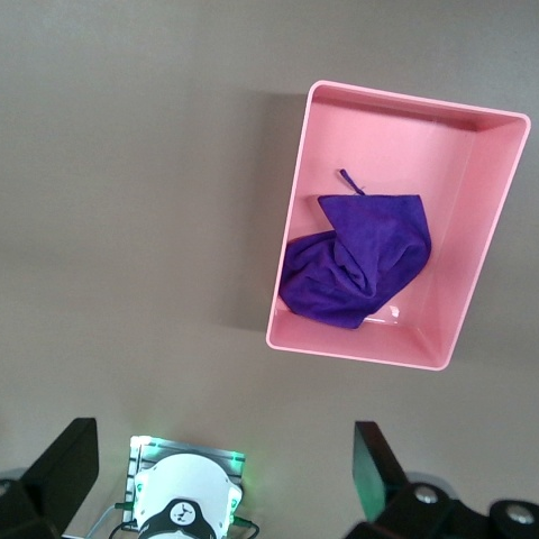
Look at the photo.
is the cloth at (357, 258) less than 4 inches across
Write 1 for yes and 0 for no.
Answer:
0
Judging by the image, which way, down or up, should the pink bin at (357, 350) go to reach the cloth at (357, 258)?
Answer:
up
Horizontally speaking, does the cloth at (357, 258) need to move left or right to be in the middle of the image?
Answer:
left
